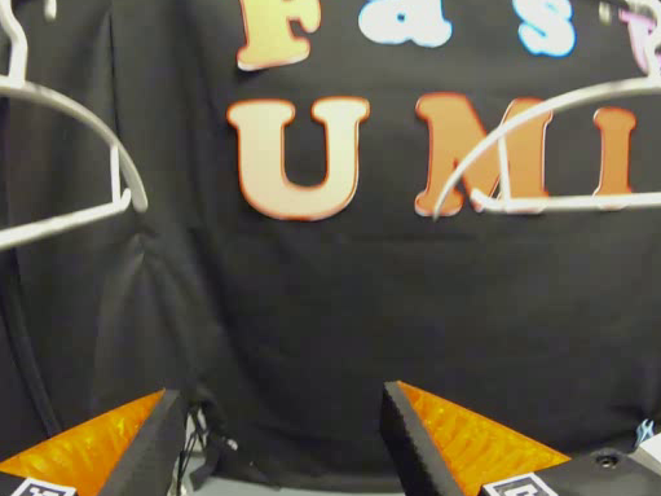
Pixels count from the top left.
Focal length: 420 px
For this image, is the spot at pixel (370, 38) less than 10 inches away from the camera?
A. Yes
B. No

B. No

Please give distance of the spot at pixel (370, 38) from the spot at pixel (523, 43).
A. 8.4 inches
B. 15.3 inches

B. 15.3 inches

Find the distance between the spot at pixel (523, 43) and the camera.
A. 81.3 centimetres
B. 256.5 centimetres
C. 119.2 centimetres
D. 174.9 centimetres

A. 81.3 centimetres

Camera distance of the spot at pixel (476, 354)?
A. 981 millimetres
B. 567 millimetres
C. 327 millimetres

A. 981 millimetres

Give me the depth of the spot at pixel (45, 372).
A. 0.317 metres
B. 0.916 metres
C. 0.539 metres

C. 0.539 metres

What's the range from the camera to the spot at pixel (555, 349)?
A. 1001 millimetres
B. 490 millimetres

A. 1001 millimetres

